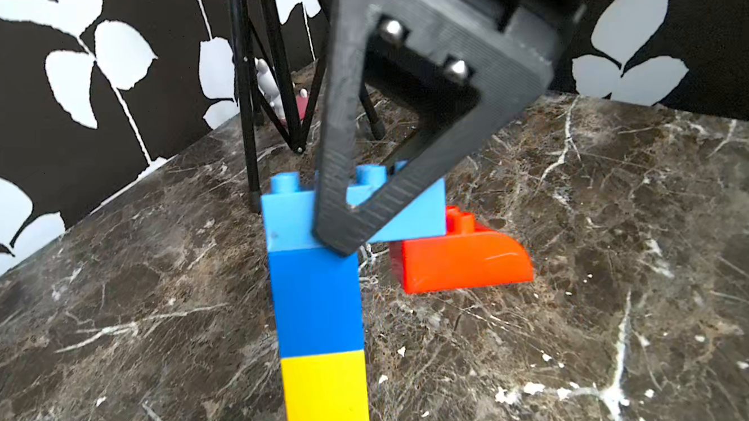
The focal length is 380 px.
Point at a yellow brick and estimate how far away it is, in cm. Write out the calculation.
Location: (326, 395)
Edges: (285, 405), (367, 397)
Apparent size = sqrt((367 - 285)^2 + (405 - 397)^2) = 82 px
Physical size ≈ 3.1 cm
Distance from the camera = focal length * physical size / apparent size = 380 * 3.1 / 82 = 14.4 cm
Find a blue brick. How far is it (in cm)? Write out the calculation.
Location: (314, 278)
Edges: (312, 249), (322, 354)
Apparent size = sqrt((322 - 312)^2 + (354 - 249)^2) = 105 px
Physical size ≈ 3.7 cm
Distance from the camera = focal length * physical size / apparent size = 380 * 3.7 / 105 = 13.4 cm
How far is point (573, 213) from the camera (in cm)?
39.6
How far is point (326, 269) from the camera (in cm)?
13.3
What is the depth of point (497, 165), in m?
0.47
